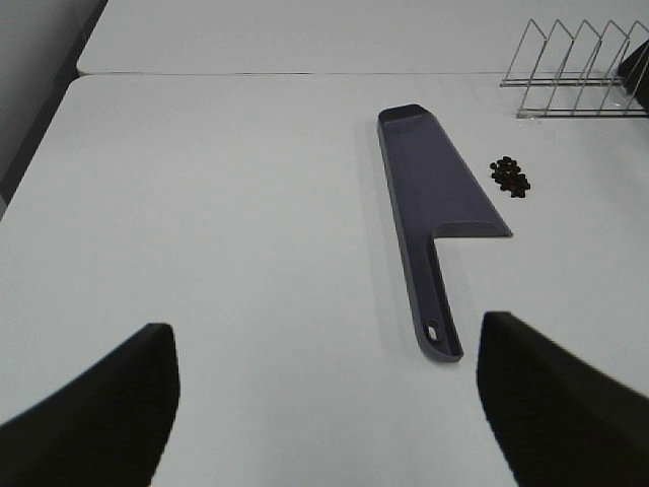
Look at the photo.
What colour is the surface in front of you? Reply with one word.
White
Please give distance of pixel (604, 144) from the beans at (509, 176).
Roughly 12.7 cm
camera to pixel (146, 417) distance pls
Roughly 10.1 cm
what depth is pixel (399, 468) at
Roughly 31.5 cm
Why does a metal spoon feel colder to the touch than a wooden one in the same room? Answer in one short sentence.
Metal conducts heat away from the skin faster than wood does.
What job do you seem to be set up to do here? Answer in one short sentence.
It looks like the job is to sweep up a small pile of dark pieces with a dustpan.
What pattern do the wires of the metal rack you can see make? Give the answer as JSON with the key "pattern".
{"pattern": "zigzag"}
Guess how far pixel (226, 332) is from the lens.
Roughly 37.0 cm
